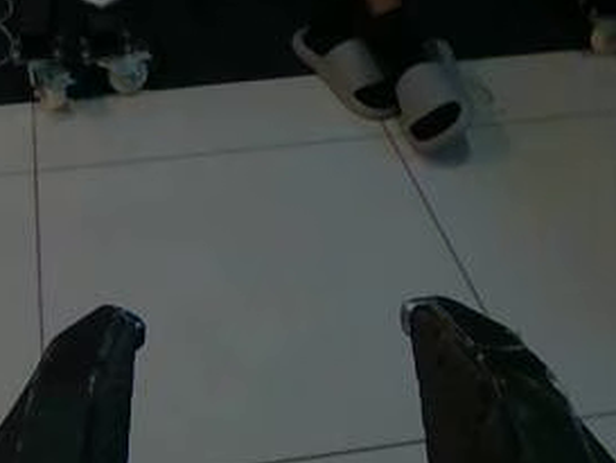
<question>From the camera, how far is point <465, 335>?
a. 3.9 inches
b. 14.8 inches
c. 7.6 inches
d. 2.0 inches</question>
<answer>a</answer>
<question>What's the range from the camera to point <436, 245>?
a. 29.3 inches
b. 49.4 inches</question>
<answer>b</answer>
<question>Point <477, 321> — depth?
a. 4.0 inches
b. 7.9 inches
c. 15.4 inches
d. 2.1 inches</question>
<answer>a</answer>
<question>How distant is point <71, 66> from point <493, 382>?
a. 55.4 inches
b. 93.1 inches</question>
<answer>a</answer>
